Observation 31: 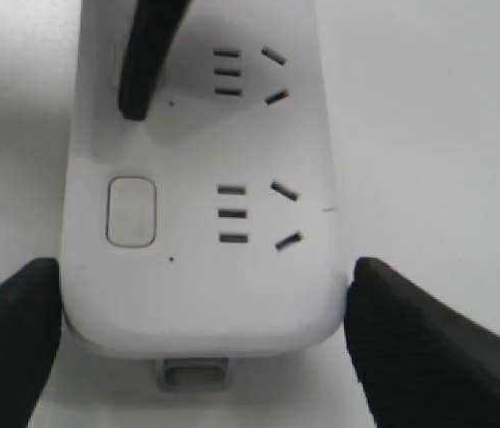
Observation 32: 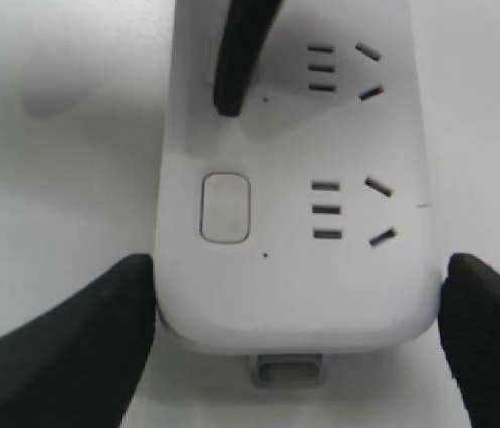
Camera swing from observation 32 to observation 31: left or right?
right
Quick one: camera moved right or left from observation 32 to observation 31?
right
